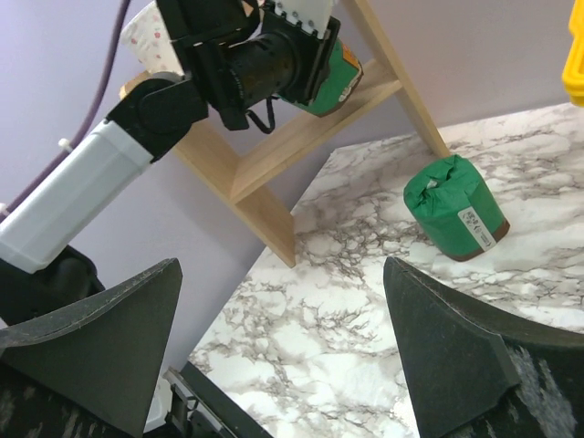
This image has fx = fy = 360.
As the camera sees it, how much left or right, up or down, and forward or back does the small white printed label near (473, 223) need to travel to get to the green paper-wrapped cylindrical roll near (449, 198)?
1.3 inches left / 1.3 inches up / 0.2 inches back
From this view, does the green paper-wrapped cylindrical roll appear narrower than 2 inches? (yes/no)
no
